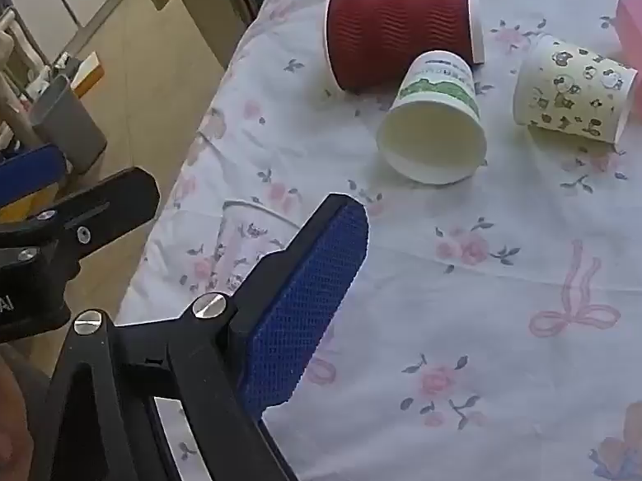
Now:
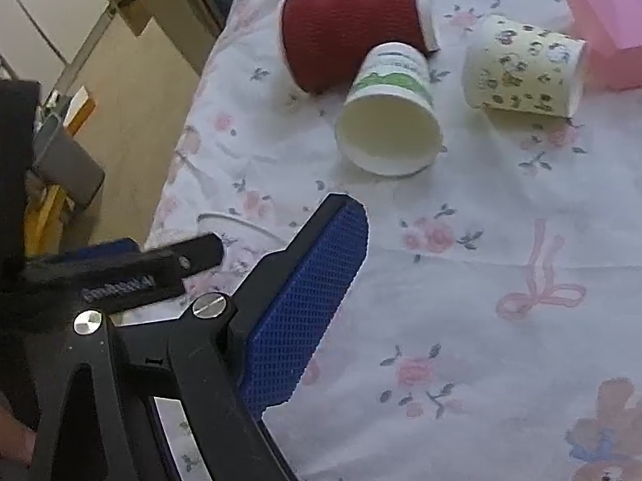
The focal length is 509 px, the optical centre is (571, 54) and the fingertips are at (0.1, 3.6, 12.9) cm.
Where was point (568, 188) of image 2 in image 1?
[606, 211]
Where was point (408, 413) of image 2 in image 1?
[427, 422]
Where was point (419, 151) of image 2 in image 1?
[461, 162]
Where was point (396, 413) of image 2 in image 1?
[415, 421]
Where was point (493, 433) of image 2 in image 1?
[515, 447]
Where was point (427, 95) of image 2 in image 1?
[475, 107]
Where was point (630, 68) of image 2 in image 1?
out of view
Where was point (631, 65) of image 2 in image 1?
out of view
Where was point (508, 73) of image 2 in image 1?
[561, 94]
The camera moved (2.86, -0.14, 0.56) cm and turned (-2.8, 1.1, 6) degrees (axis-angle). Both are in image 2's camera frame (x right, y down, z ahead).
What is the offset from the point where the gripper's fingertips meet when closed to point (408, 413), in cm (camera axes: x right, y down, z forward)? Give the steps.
Match in image 1: (427, 422)
Lens distortion: too large to triangulate
Depth by eye ≈ 21.7 cm
Right of the camera ≈ -9.0 cm
Down from the camera ≈ 19.7 cm
Offset = (right, down, depth) − fingertips = (-9.0, 19.7, 21.7) − (0.1, 3.6, 12.9) = (-9.1, 16.1, 8.8) cm
Is that point where the fingertips would close? no
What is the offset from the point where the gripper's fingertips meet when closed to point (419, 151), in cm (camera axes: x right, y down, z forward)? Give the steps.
Match in image 1: (461, 162)
Lens distortion: too large to triangulate
Depth by eye ≈ 32.9 cm
Right of the camera ≈ -10.3 cm
Down from the camera ≈ 6.5 cm
Offset = (right, down, depth) − fingertips = (-10.3, 6.5, 32.9) − (0.1, 3.6, 12.9) = (-10.4, 2.9, 20.0) cm
Is that point where the fingertips would close? no
